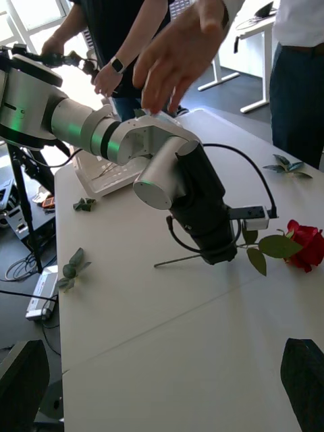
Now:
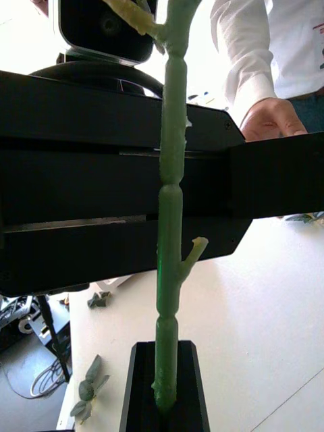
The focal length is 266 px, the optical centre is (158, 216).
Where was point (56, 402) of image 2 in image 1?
[29, 286]
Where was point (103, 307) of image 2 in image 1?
[88, 211]
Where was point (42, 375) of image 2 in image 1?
[16, 264]
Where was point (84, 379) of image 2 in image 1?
[68, 263]
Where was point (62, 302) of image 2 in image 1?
[40, 204]
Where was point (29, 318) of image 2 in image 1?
[5, 214]
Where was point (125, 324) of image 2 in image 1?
[107, 228]
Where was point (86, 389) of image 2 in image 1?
[69, 270]
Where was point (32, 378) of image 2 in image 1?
[6, 265]
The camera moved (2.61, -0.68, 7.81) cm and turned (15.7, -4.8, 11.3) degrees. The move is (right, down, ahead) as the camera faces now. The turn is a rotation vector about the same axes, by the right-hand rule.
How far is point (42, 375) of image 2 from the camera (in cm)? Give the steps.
In image 1: (16, 264)
Lens distortion: small
Without the rotation = (16, 264) rotated by (-15.7, 4.8, -11.3) degrees = (50, 369)
Parallax in x = 50 - 42 = 8 px, too small to triangulate
Depth by eye ~ 174.9 cm
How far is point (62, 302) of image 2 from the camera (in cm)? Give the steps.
In image 1: (40, 204)
Lens distortion: small
Without the rotation = (40, 204) rotated by (-15.7, 4.8, -11.3) degrees = (69, 298)
Parallax in x = 69 - 62 = 7 px, too small to triangulate
Depth by eye ~ 204.2 cm
